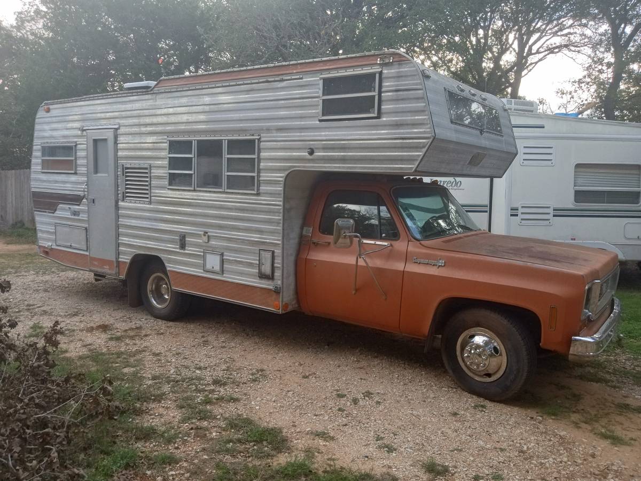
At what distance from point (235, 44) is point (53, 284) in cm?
1040

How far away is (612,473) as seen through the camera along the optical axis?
3.78 meters

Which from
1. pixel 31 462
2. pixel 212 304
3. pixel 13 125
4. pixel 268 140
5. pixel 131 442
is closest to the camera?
pixel 31 462

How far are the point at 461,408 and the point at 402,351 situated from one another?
1.48m

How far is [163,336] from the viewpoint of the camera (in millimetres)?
6688

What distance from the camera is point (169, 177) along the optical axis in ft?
22.9

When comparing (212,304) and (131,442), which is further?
(212,304)

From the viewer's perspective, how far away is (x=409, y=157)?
4.91m

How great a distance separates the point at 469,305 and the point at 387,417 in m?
1.26

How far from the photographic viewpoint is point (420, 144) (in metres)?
4.84

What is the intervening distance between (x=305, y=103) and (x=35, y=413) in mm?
3623

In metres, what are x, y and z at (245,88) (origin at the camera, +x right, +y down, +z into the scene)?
(-0.83, -1.67, 6.19)

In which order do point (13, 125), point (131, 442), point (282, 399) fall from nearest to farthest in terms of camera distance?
point (131, 442)
point (282, 399)
point (13, 125)

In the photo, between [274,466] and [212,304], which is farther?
[212,304]

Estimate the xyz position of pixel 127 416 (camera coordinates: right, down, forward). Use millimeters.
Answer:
(-1523, 1388, 4434)

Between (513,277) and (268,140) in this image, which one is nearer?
(513,277)

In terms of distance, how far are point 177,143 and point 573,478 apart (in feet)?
17.8

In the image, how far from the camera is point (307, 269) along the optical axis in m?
5.87

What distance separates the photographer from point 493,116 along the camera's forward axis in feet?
20.6

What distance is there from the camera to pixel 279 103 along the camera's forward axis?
586 centimetres

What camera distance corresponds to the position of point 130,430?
4.21 metres

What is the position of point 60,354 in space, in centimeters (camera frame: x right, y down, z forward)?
(-272, 119, 588)

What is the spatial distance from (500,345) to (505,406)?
526mm
